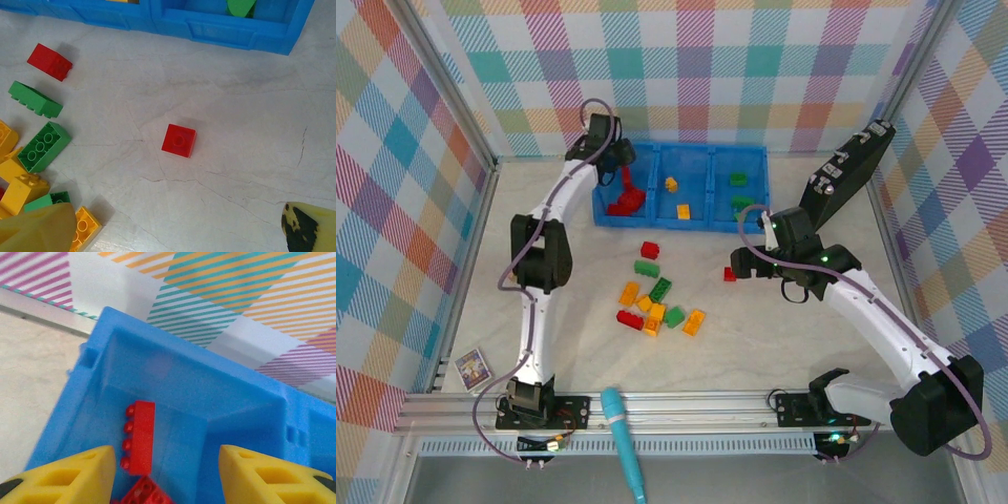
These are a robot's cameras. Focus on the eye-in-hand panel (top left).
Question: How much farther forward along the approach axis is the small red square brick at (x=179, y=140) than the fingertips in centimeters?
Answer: About 15 cm

